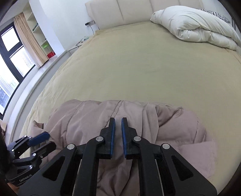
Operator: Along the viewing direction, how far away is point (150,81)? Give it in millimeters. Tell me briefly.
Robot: 333 millimeters.
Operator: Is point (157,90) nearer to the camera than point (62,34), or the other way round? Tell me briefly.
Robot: Point (157,90), it seems.
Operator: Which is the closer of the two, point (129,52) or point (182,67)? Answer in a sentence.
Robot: Pretty sure it's point (182,67).
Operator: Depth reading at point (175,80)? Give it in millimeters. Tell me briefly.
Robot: Roughly 304 millimeters.
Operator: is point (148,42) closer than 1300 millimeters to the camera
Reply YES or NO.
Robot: YES.
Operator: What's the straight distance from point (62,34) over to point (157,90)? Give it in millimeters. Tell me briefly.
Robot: Somewhere around 1882 millimeters.
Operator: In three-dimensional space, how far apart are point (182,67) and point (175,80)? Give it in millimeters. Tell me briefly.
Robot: Roughly 109 millimeters in a straight line.
